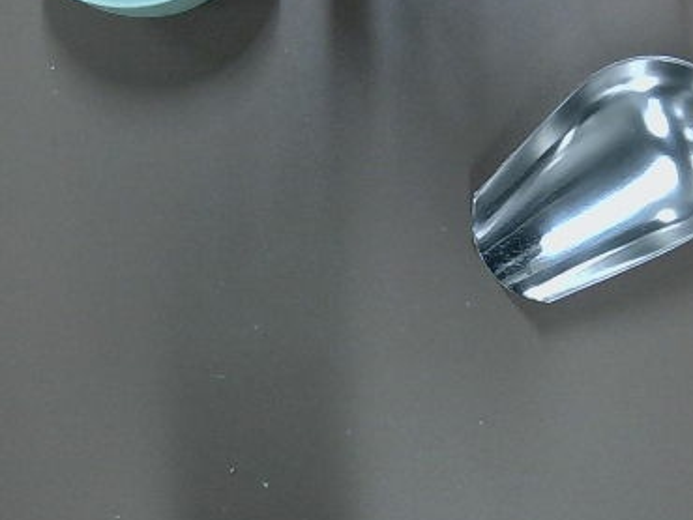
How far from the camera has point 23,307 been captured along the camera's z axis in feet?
1.608

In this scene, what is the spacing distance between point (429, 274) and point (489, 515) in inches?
5.13

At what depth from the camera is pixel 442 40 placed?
484mm

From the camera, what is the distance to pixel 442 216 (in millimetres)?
471

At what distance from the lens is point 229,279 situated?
18.89 inches

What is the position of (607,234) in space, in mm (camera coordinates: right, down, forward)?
(135, -13, 439)

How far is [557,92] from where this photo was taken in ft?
1.553

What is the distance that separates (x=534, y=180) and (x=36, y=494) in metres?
0.311

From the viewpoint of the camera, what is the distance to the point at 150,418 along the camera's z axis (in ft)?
1.557

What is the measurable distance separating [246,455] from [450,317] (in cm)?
13.1

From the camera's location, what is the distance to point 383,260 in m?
0.472

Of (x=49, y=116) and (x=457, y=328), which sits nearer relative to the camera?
(x=457, y=328)

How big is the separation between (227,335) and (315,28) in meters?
0.179

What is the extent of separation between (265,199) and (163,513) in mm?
175

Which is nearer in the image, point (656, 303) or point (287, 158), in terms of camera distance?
point (656, 303)

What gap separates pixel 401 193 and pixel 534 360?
0.116m

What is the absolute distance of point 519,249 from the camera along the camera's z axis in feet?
1.480

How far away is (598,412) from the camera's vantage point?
44.9cm

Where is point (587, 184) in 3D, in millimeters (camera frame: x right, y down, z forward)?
(125, -39, 441)

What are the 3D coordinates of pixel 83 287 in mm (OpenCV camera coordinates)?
(-143, 15, 488)
